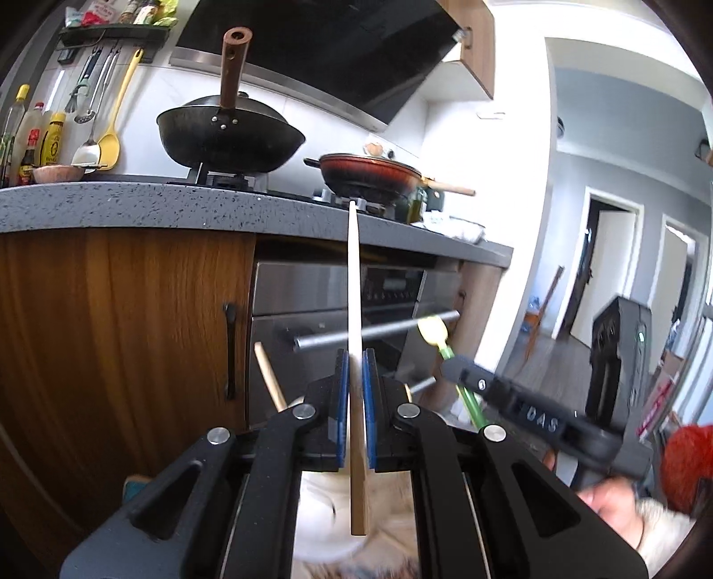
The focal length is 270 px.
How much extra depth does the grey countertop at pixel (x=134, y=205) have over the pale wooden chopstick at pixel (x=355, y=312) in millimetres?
about 49 millimeters
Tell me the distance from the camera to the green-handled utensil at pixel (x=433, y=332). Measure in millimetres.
about 221 millimeters
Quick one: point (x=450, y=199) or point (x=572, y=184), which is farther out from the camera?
point (x=572, y=184)
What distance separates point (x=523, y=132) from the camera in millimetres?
about 871 millimeters
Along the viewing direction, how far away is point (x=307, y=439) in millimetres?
about 71 millimeters
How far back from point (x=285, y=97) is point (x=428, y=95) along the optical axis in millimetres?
about 375 millimeters
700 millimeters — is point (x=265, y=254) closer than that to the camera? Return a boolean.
true
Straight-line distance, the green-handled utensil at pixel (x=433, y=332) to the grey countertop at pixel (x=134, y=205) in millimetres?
about 300 millimeters
